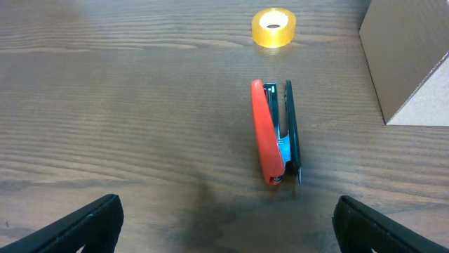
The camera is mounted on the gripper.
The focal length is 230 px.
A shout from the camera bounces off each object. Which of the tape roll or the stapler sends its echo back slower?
the tape roll

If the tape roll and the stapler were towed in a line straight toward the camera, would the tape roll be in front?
no

